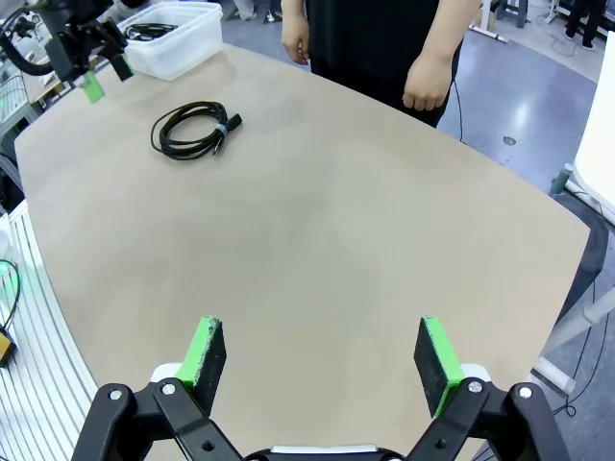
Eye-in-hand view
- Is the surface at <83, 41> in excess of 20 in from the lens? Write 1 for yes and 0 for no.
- 0
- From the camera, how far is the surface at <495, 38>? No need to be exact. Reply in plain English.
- It's roughly 91 in from the lens.
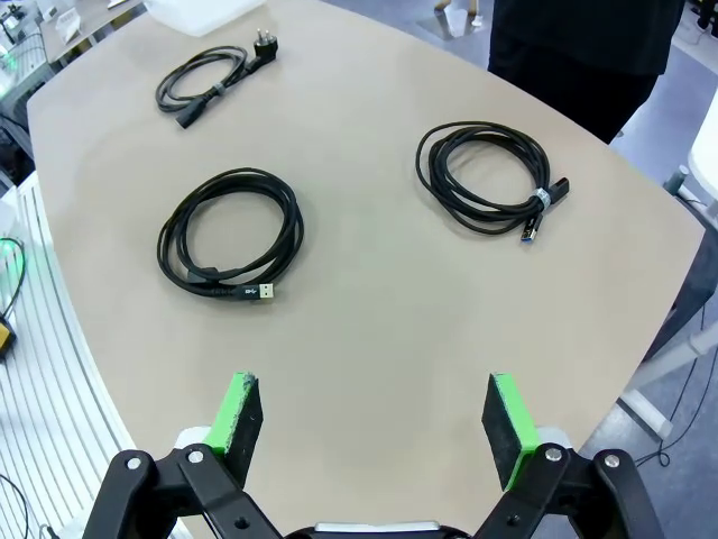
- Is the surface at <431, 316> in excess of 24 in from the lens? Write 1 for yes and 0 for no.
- 0
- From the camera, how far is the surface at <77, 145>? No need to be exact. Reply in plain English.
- It's roughly 21 in from the lens.
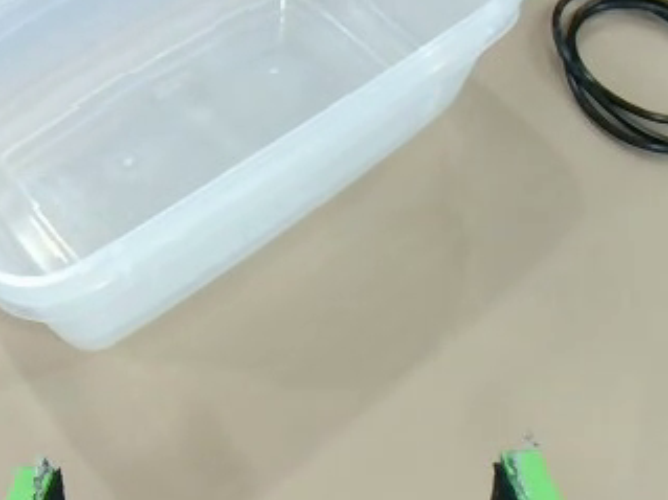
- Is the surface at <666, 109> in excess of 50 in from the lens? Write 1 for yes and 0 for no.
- 0
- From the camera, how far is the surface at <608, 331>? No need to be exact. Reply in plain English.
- It's roughly 17 in from the lens.
